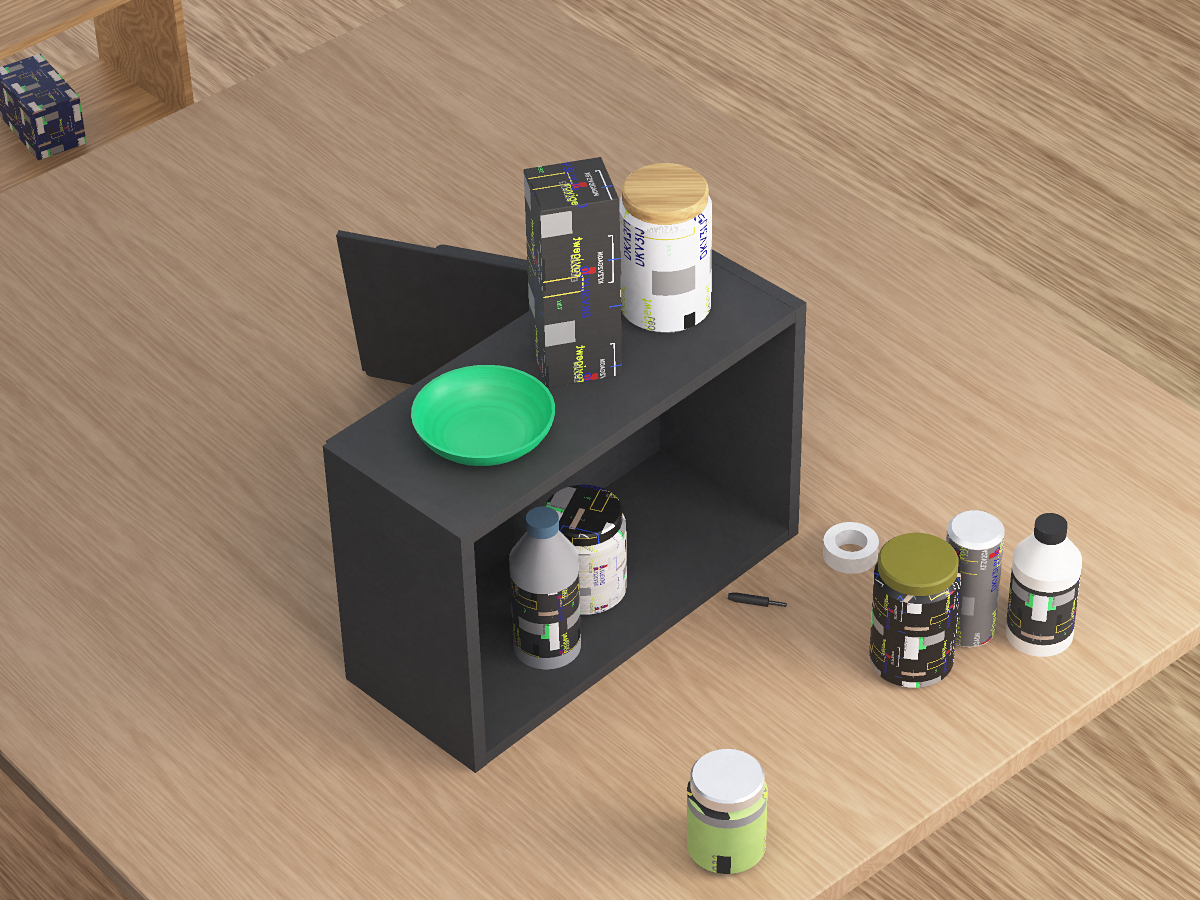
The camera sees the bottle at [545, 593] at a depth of 2.8 m.
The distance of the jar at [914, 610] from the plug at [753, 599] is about 0.2 m.
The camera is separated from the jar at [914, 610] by 2.8 m.
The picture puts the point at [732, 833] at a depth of 2.6 m.
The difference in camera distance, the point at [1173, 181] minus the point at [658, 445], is 1.5 m.
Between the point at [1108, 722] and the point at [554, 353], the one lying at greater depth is the point at [1108, 722].
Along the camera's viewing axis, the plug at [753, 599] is 2.9 m out.
